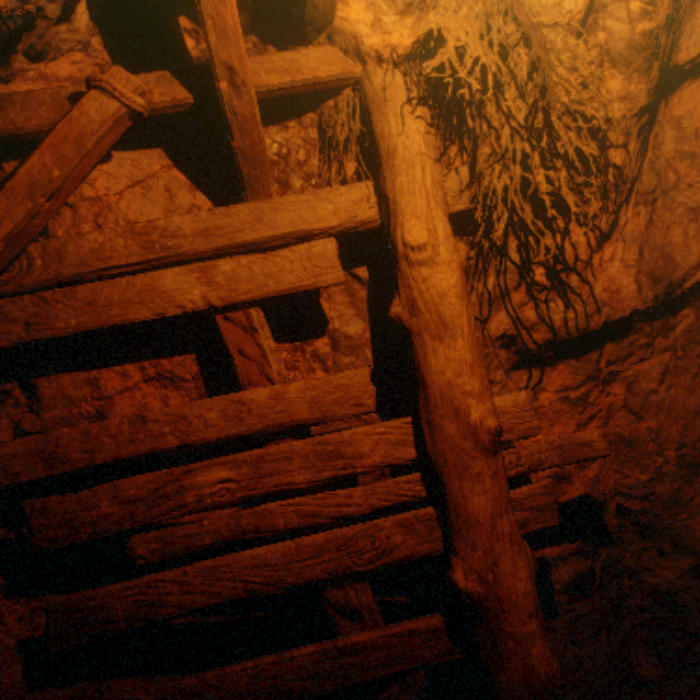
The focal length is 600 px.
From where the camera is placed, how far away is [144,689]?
2.99 m

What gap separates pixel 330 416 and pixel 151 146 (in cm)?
190

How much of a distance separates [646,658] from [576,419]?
5.30ft

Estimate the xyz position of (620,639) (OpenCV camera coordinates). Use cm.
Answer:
(179, 191, 393)

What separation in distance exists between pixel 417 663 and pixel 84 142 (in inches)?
119

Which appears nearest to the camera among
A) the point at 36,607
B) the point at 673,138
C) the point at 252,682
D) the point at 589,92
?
the point at 589,92

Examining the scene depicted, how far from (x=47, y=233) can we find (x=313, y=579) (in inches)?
93.1

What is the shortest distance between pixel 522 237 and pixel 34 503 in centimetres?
305

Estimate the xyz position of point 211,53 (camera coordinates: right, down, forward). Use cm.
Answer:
(-64, -137, 274)

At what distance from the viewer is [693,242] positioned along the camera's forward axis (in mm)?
3709

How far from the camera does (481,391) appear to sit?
9.62 ft

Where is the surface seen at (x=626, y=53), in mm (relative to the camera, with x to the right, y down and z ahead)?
(1499, -1609, 3157)

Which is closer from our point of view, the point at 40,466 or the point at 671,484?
the point at 40,466

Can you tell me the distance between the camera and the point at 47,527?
300cm

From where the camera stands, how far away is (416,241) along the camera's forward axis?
2.88 meters

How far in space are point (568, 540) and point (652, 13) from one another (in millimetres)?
3079

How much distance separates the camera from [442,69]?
129 inches

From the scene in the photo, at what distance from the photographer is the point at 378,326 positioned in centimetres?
367

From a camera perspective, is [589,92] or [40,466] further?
[40,466]

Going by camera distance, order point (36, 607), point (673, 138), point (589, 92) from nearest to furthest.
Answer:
point (589, 92) → point (36, 607) → point (673, 138)

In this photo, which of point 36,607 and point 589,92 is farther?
point 36,607

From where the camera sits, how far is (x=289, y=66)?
10.0 feet

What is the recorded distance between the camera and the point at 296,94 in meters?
3.16
